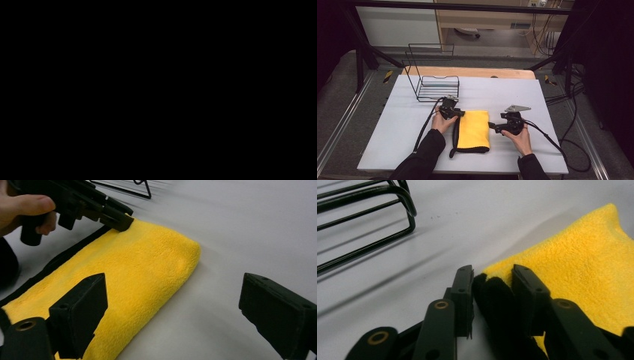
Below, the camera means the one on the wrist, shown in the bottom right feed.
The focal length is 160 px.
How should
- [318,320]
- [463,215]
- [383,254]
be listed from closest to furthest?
[318,320] < [383,254] < [463,215]

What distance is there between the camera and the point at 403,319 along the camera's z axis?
9.8 cm

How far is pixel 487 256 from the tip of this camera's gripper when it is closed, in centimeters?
2.2

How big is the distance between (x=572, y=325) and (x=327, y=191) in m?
0.178

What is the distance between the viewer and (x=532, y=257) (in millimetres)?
100

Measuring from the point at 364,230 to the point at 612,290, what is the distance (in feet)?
0.557

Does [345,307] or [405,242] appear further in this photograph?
[405,242]

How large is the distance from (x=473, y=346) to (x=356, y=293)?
79 mm

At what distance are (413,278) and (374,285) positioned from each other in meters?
0.024

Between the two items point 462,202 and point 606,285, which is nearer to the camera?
point 606,285

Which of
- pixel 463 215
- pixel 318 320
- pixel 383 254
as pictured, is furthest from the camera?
pixel 463 215

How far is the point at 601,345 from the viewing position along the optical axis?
1.76 inches

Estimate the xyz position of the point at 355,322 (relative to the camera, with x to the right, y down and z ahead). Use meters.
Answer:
(-0.069, 0.030, 0.093)

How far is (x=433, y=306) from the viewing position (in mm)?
64

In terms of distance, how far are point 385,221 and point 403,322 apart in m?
0.076

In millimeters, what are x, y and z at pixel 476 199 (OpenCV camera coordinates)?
(1, -64, 148)

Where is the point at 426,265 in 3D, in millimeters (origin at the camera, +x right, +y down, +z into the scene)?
(-35, -3, 114)

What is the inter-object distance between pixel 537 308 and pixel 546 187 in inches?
6.29

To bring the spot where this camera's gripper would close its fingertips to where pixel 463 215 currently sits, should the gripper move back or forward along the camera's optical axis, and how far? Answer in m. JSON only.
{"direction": "forward", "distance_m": 0.025}

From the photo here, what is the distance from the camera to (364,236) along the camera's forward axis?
0.114 meters

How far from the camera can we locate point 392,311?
0.325ft

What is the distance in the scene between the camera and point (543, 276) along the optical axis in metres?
0.098

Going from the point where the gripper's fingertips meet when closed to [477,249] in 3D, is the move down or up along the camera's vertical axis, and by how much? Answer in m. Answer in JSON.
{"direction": "up", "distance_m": 0.023}

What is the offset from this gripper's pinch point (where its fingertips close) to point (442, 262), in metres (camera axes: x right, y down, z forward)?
(-0.033, -0.013, 0.004)

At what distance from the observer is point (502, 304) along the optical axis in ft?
0.273

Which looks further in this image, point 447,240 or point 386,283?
point 447,240

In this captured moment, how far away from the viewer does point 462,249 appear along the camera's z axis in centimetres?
12.5
